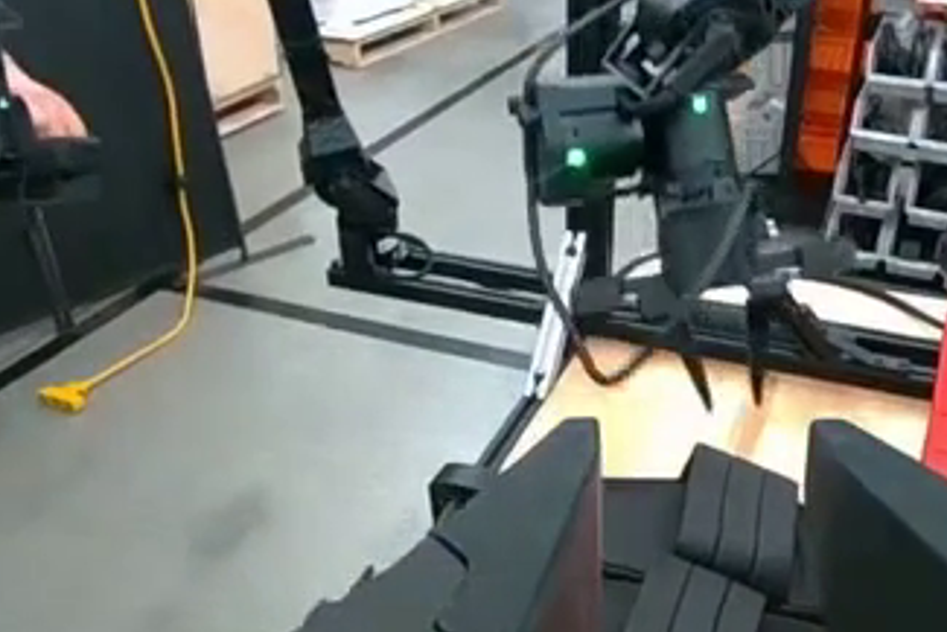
Question: Is the strap at (738, 496)'s width bigger than 100 mm? Answer yes or no.
Answer: No

Question: What's the camera's distance to the strap at (738, 496)? (in millimetres) No need to be exact.
Answer: 632 mm

